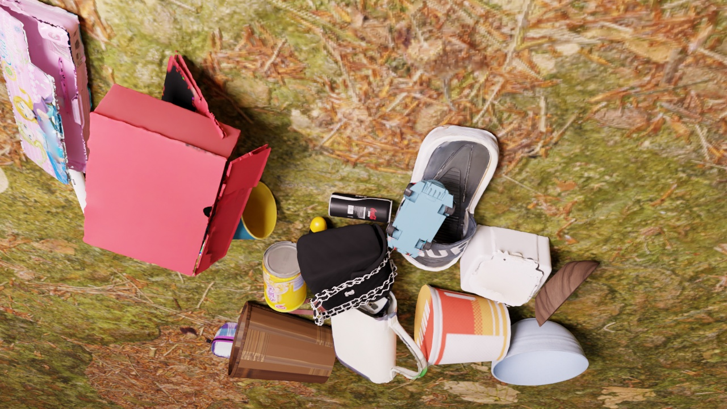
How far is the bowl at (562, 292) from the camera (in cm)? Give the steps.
Edges: (597, 261), (538, 324)
Physical size ≈ 12.0 cm
Size in pixels = √((597 - 538)² + (324 - 261)²) = 86 px
Focal length ≈ 520 px
Depth = focal length · physical size / size in pixels = 520 · 12.0 / 86 = 72.6 cm
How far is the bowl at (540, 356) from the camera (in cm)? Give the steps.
Edges: (491, 363), (588, 363)
Physical size ≈ 15.9 cm
Size in pixels = 588 - 491 = 97 px
Depth = focal length · physical size / size in pixels = 520 · 15.9 / 97 = 85.2 cm
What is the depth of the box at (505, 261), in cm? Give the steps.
Edges: (459, 265), (551, 265)
Physical size ≈ 12.4 cm
Size in pixels = 551 - 459 = 92 px
Depth = focal length · physical size / size in pixels = 520 · 12.4 / 92 = 70.1 cm
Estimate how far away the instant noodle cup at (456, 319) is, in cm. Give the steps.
Edges: (414, 324), (510, 324)
Physical size ≈ 14.9 cm
Size in pixels = 510 - 414 = 96 px
Depth = focal length · physical size / size in pixels = 520 · 14.9 / 96 = 80.7 cm
